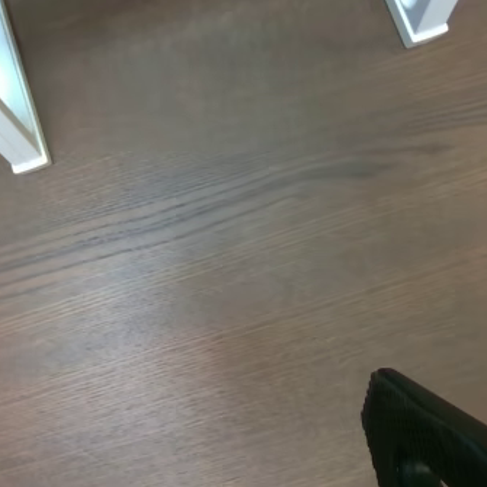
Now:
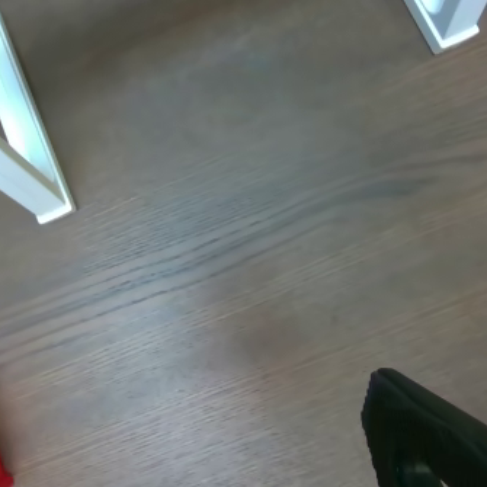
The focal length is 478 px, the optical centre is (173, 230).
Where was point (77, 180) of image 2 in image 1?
[55, 136]
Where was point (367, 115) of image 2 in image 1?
[337, 99]
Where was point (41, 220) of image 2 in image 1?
[16, 170]
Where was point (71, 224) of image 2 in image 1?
[45, 177]
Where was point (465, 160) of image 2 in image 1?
[424, 150]
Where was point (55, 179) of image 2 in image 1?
[34, 131]
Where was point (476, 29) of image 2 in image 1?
[445, 28]
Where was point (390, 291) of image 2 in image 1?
[343, 266]
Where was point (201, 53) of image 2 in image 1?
[187, 23]
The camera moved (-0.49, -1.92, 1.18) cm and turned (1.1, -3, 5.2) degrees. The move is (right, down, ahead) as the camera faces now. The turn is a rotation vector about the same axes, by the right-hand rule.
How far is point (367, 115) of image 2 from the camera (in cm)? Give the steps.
In image 1: (337, 99)
Lens distortion: small
With the camera's turn undone = (337, 99) rotated by (-1.1, 3, -5.2) degrees = (352, 91)
Shift in y = 91 - 115 = -24 px
Pixels from centre = 91 - 230 = -139 px
Depth = (focal length * move down - pixels from centre * move ahead) / shift = (478 * (-1.92) - (-139) * 1.18) / (-24) = (-917.76 - (-164.02)) / (-24) = -753.74 / (-24) = 31.4 cm
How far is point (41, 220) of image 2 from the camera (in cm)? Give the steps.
In image 1: (16, 170)
Lens distortion: small
With the camera's turn undone = (16, 170) rotated by (-1.1, 3, -5.2) degrees = (39, 193)
Shift in y = 193 - 220 = -27 px
Pixels from centre = 193 - 230 = -37 px
Depth = (focal length * move down - pixels from centre * move ahead) / shift = (478 * (-1.92) - (-37) * 1.18) / (-27) = (-917.76 - (-43.66)) / (-27) = -874.1 / (-27) = 32.4 cm
